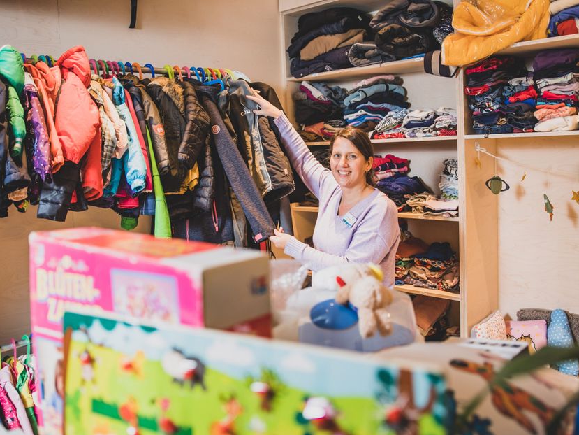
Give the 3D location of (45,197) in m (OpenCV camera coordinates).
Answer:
(-0.87, -0.07, 1.97)

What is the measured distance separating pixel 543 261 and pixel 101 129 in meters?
2.40

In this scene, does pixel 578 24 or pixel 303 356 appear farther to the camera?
pixel 578 24

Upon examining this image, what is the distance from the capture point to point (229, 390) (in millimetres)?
477

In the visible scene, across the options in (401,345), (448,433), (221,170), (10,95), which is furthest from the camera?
(221,170)

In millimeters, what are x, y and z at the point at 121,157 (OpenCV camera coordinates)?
(-648, -231, 2156)

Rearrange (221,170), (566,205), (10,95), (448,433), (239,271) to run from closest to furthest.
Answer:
(448,433), (239,271), (10,95), (221,170), (566,205)

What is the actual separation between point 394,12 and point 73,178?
2.02 meters

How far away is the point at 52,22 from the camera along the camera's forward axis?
2.52m

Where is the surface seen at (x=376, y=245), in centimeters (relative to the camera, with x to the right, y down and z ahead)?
(35, 11, 226)

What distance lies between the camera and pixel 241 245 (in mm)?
2521

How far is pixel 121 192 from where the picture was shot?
7.27 feet

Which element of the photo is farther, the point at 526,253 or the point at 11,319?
the point at 526,253

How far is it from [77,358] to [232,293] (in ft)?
0.62

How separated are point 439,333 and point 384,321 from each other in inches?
107

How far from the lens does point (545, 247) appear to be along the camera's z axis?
3.09 metres

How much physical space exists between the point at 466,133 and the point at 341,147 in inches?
32.6

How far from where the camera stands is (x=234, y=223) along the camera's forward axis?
251 centimetres

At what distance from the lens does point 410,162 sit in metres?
3.51

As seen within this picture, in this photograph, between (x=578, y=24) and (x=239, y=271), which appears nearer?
(x=239, y=271)

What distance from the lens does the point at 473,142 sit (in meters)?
2.95

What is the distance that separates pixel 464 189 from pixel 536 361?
2551 mm

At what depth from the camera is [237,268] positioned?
1.75 ft
